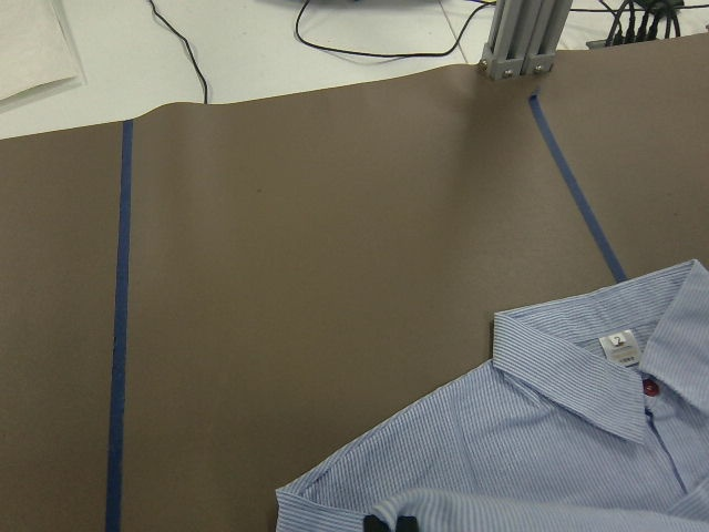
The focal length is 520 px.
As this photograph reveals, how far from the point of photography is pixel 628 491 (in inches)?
13.06

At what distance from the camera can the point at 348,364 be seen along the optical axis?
1.259 ft

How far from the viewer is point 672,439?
1.130 ft

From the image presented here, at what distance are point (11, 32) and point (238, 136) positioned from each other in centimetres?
50.4

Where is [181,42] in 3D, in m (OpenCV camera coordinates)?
(-0.246, -0.320, 0.727)

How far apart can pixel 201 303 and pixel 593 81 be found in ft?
1.438

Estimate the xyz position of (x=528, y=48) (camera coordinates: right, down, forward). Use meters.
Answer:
(0.167, -0.212, 0.493)

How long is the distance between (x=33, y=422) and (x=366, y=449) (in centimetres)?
23.8

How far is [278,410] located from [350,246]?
5.73 inches

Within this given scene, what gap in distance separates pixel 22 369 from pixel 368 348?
26.1 centimetres

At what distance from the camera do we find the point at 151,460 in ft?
1.158

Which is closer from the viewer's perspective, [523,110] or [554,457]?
[554,457]

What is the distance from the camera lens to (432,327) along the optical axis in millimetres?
397

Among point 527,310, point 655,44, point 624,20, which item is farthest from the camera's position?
point 624,20

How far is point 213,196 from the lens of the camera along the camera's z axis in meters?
0.462

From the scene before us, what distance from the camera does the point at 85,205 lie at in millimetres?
462

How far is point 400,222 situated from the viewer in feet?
1.456

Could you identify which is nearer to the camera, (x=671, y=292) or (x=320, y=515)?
(x=320, y=515)

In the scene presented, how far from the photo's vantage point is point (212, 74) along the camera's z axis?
27.30 inches

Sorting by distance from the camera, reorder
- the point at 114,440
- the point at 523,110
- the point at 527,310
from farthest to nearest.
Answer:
1. the point at 523,110
2. the point at 527,310
3. the point at 114,440

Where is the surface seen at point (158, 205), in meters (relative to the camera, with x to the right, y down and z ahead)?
(-0.174, -0.057, 0.459)

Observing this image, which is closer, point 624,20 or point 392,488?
point 392,488

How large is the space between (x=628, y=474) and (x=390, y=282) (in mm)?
211
